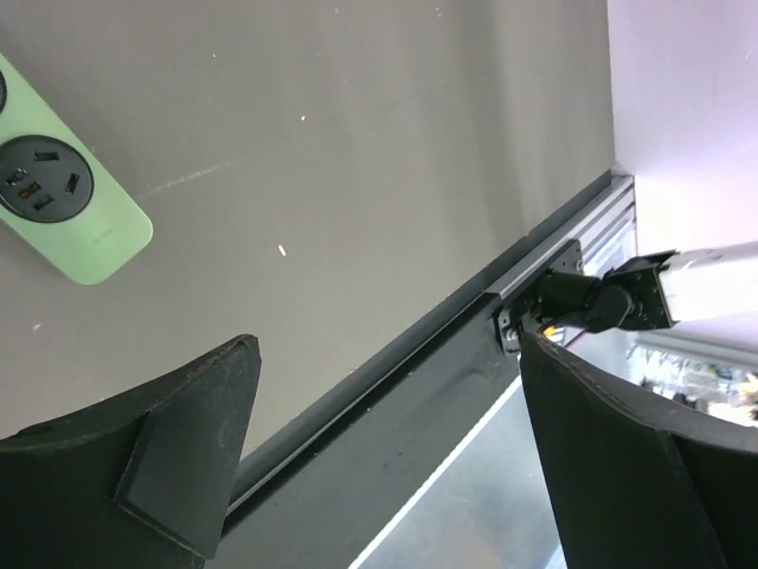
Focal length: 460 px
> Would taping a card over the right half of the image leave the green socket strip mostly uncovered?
yes
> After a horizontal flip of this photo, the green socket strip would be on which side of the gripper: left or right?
right
